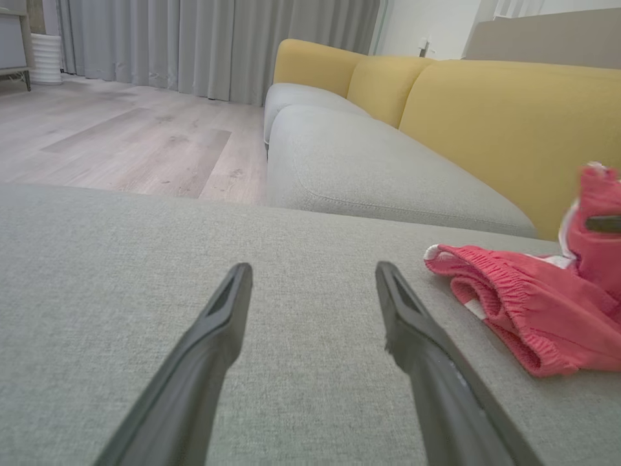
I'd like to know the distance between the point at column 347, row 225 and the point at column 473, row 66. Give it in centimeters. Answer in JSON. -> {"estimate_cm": 110.8}
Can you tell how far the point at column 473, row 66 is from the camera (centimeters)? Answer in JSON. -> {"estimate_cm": 114.4}
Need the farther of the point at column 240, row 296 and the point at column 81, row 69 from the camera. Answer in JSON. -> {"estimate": "point at column 81, row 69"}
